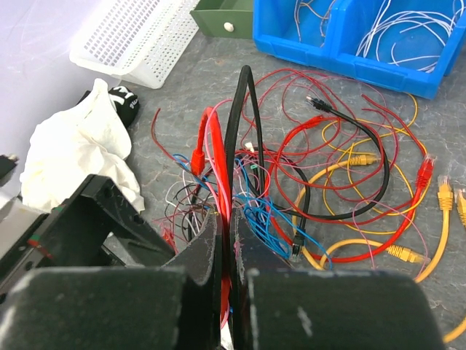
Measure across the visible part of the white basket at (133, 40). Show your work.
Actual size ≈ 28.4 cm
Opposite edges: (72, 44), (188, 44)
Apparent size = 188 - 72 = 116 px
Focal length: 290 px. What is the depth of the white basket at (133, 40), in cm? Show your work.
Distance from the camera = focal length × actual size / apparent size = 290 × 28.4 / 116 = 71.0 cm
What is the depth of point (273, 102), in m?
0.510
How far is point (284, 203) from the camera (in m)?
0.427
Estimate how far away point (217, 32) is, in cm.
62.1
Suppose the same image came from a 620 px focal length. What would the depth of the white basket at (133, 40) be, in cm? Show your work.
Distance from the camera = focal length × actual size / apparent size = 620 × 28.4 / 116 = 151.8 cm
